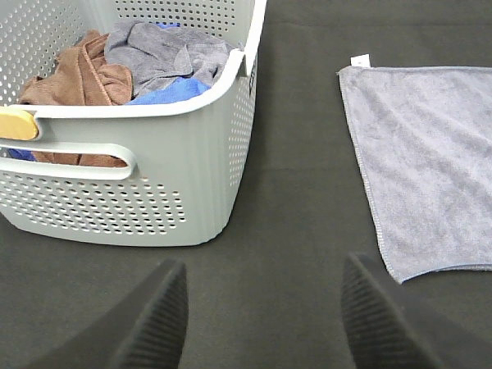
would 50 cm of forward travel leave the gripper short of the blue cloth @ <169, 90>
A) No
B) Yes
A) No

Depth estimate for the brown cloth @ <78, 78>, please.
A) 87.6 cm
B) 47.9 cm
B) 47.9 cm

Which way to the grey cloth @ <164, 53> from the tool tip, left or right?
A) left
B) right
A) left

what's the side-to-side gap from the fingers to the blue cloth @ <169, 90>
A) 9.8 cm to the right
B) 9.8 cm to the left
B) 9.8 cm to the left

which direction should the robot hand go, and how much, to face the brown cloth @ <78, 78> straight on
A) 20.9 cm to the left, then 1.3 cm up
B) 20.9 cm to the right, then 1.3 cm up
A) 20.9 cm to the left, then 1.3 cm up

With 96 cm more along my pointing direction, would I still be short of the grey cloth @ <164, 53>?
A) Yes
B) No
B) No

